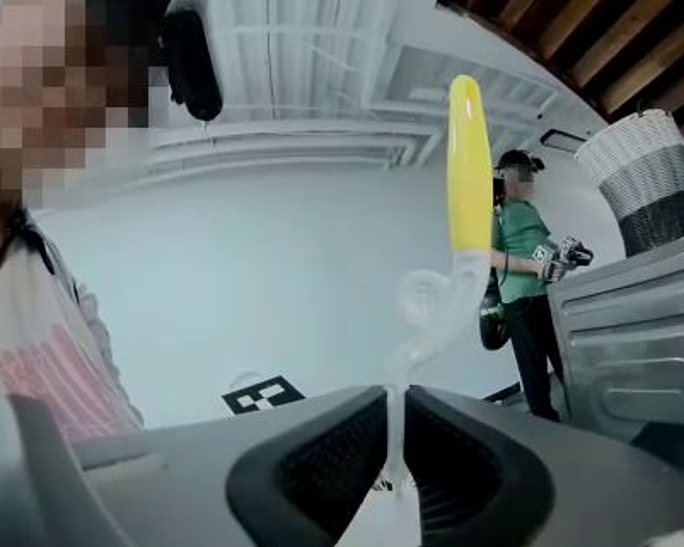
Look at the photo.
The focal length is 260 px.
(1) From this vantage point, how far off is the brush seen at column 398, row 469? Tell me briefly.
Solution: Roughly 0.10 meters.
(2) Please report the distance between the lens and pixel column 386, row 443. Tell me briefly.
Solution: 0.10 meters from the camera.
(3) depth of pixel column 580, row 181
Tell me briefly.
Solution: Approximately 2.14 meters.
